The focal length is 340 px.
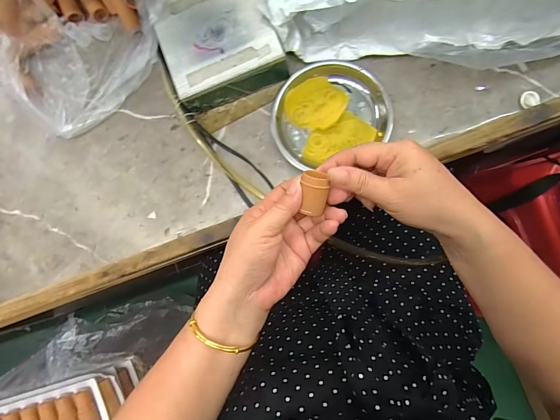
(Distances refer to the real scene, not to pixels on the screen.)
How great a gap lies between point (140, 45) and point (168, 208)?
20.5cm

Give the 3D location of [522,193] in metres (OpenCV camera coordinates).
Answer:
(0.398, -0.027, 0.555)

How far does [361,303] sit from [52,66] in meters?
0.470

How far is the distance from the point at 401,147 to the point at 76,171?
1.251 feet

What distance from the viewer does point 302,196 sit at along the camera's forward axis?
284mm

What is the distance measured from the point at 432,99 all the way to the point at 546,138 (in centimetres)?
68.3

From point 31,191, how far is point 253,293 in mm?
342

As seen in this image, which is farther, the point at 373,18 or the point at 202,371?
the point at 373,18

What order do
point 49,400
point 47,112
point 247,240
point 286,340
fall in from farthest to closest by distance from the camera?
point 49,400 → point 47,112 → point 286,340 → point 247,240

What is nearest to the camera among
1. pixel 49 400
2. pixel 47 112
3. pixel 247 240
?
pixel 247 240

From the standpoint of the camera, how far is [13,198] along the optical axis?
16.83 inches

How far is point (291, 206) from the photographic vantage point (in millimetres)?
278

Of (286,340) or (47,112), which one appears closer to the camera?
(286,340)

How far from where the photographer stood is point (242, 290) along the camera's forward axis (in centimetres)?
26.8

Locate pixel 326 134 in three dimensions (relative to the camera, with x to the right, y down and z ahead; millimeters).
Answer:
(54, -86, 387)

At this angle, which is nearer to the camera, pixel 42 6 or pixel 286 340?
pixel 286 340

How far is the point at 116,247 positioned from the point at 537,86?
0.515 meters

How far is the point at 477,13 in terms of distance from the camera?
363 millimetres

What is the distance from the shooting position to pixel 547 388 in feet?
0.950

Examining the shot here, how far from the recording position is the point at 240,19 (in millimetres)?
363

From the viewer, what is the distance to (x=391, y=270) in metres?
0.450

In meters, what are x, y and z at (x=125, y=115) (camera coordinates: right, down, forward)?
(-0.192, -0.118, 0.419)

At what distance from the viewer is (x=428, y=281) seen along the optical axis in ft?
1.425
